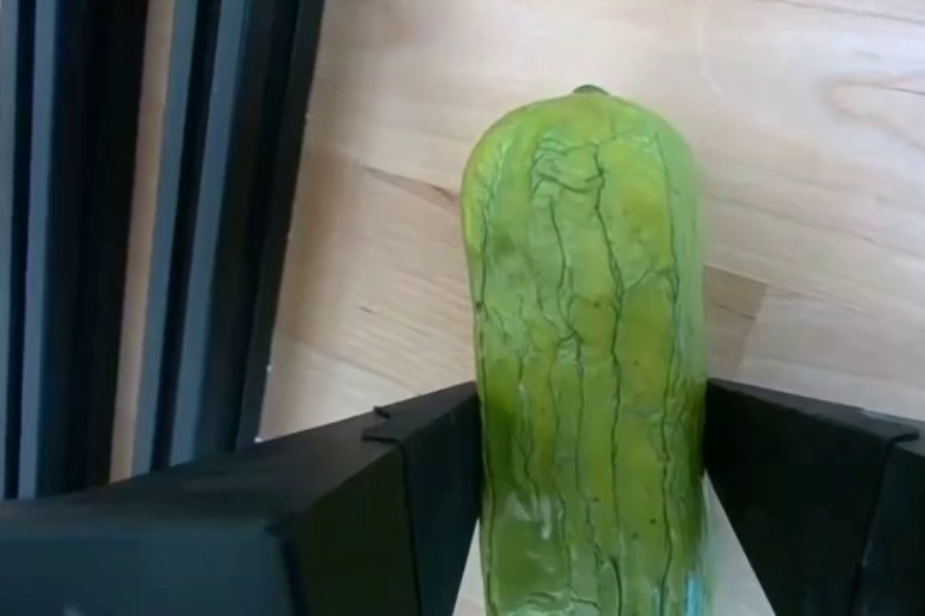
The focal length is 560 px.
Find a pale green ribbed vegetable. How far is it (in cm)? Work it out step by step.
Pixel: (582, 323)
Edges: (475, 357), (706, 347)
Size in pixels = sqrt((706 - 475)**2 + (357 - 347)**2) = 231 px
Physical size ~ 3.7 cm
Distance from the camera = focal length * physical size / size in pixels = 560 * 3.7 / 231 = 9.0 cm
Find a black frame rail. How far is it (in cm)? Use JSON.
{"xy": [185, 220], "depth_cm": 12.9}
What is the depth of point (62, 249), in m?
0.14
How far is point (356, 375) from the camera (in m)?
0.14
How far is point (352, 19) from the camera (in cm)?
11.8
